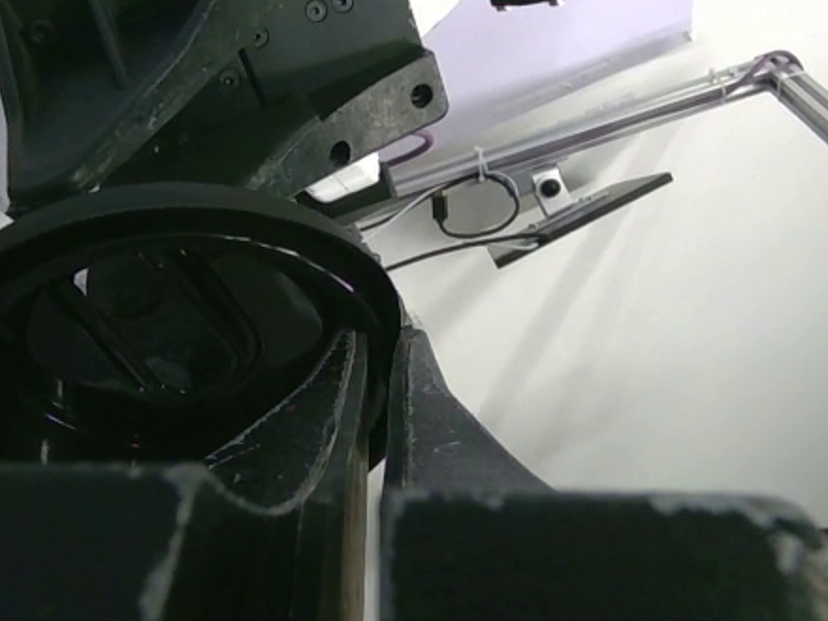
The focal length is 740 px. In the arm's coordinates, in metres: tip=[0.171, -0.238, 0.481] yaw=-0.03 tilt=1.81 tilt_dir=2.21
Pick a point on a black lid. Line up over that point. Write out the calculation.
Black lid: pixel (136, 341)
Spot straight below the gripper: (207, 404)
Gap right in the image ≈ -0.019 m
Gap up in the image ≈ -0.007 m (measured parallel to the ground, though from here the point appears above the landing spot)
Image right, in the arm's axes = (cos(yaw), sin(yaw)) = (cos(-0.03), sin(-0.03)) = (1.000, -0.030)
Image up, in the arm's axes = (-sin(yaw), cos(yaw)) = (0.030, 1.000)
Move = gap right × image right + gap up × image up = -0.019 × (1.000, -0.030) + (-0.007) × (0.030, 1.000) = (-0.019, -0.006) m
New position = tip + move = (0.171, -0.238) + (-0.019, -0.006) = (0.152, -0.244) m
Length of the move = √((-0.019)² + (-0.006)²) = 0.01992 m
Lined up to begin with (within 0.02 m)? 0.01992 < 0.02, so yes
